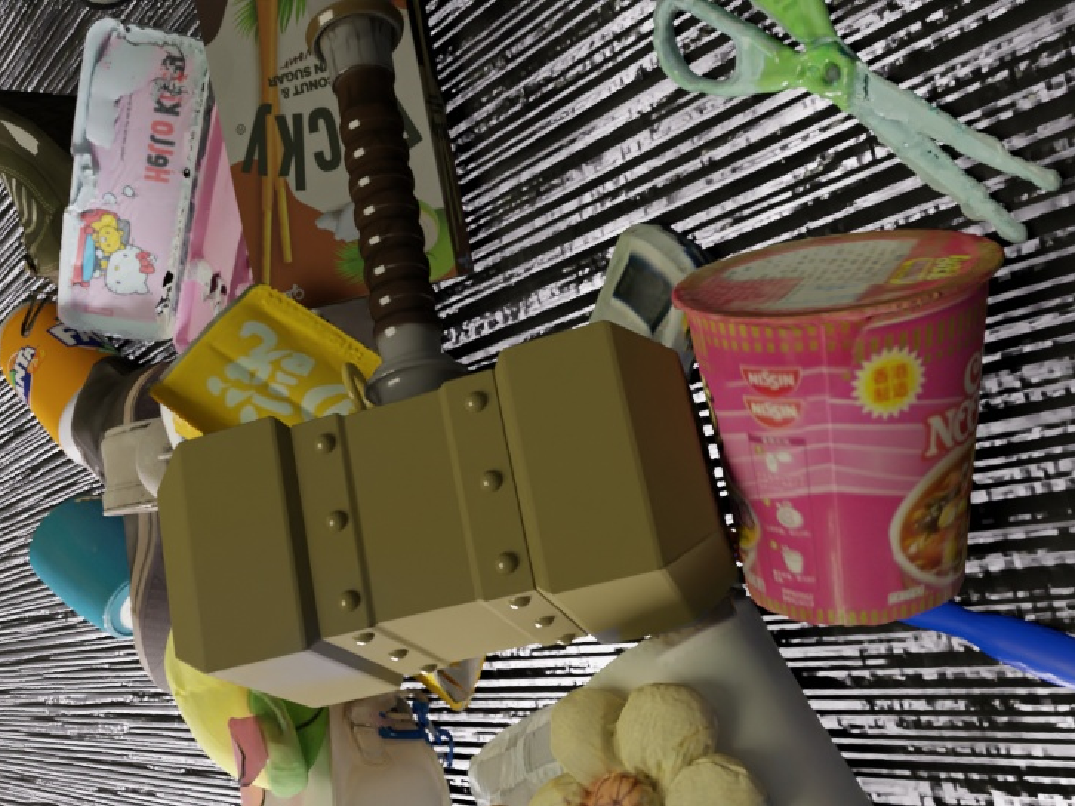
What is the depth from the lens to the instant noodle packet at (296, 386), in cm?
68.4
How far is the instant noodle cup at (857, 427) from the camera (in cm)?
44.0
